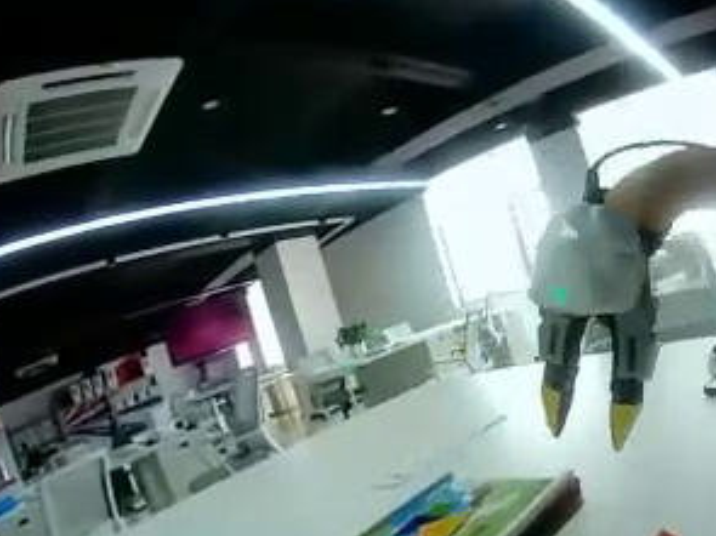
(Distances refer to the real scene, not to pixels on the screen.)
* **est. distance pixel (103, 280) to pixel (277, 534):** 5.52m
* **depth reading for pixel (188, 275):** 6.11m
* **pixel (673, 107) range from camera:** 3.63m
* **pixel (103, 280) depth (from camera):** 5.37m
